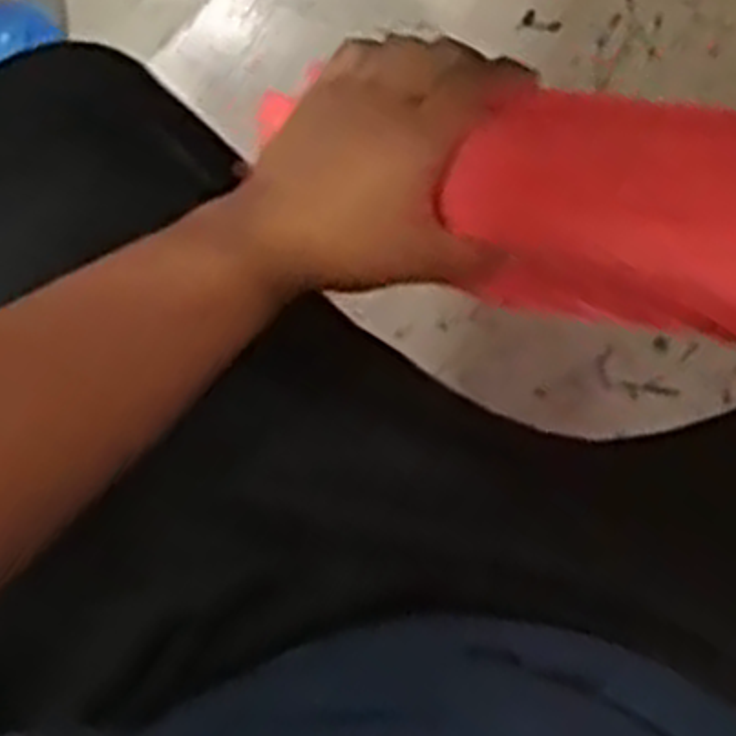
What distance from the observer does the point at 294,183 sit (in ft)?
2.07

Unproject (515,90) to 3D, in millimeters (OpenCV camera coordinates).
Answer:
(73, -137, 691)

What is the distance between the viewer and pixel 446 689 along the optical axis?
1.551ft

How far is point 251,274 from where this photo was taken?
62.3 cm

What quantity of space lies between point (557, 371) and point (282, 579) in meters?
0.67

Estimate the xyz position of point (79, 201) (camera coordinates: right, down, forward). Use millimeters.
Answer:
(-149, -87, 751)

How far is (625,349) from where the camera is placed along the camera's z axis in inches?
48.26

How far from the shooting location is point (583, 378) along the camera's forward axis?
48.42 inches

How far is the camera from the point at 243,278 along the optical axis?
2.036 ft

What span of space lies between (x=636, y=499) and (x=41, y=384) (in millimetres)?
342

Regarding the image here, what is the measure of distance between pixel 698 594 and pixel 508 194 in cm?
23.6

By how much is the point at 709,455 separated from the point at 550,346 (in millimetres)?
464

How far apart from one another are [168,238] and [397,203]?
0.11 meters

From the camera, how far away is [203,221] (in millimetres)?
632

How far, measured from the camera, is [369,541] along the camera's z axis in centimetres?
59.6

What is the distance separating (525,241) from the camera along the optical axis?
2.260 feet

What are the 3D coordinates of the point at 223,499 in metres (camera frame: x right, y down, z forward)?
(-0.059, 0.053, 0.611)
